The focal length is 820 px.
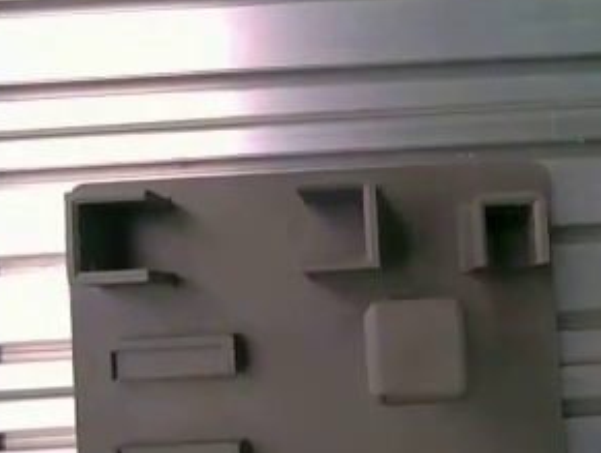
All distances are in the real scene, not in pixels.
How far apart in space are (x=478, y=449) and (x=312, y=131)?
6.41 inches

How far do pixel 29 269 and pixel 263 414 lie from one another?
0.418 feet

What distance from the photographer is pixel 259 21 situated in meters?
0.39

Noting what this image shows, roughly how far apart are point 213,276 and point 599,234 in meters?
0.18

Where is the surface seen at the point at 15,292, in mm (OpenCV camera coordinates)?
(-129, 31, 390)

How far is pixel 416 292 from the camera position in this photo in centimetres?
36.4

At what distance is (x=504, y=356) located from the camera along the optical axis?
359 mm

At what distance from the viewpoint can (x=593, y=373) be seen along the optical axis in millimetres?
360

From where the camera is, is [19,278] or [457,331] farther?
[19,278]

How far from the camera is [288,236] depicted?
1.218 feet

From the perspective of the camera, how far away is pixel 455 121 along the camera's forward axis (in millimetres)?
376

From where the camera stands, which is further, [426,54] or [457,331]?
[426,54]

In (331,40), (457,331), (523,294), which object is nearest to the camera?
(457,331)

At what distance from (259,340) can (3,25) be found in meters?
0.19

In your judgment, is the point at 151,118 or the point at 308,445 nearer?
the point at 308,445

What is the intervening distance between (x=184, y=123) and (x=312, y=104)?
5.9cm

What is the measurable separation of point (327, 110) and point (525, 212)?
0.344 ft

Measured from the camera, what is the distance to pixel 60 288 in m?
0.39

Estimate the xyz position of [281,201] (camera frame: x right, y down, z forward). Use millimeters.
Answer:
(-8, -11, 373)

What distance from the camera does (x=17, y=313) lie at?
38.9 centimetres

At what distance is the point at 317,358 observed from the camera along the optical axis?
0.36 metres

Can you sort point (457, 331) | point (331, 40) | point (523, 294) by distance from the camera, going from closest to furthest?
point (457, 331)
point (523, 294)
point (331, 40)

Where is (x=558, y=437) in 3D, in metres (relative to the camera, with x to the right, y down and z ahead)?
(0.116, 0.095, 0.353)
